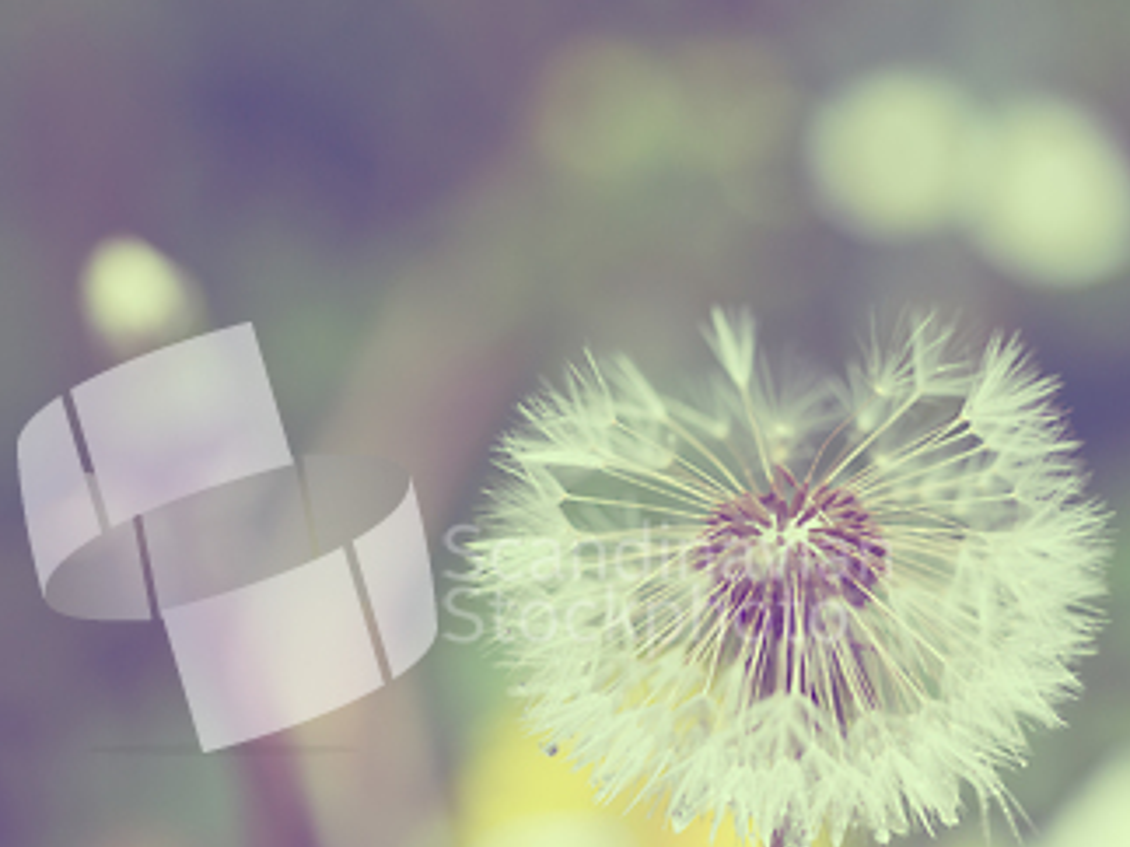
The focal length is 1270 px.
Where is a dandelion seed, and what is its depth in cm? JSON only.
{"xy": [795, 579], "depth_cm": 9.2}
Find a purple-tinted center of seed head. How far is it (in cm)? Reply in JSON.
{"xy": [788, 558], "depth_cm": 9.1}
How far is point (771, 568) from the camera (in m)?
0.092
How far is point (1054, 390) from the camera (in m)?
0.105
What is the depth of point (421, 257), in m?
0.108
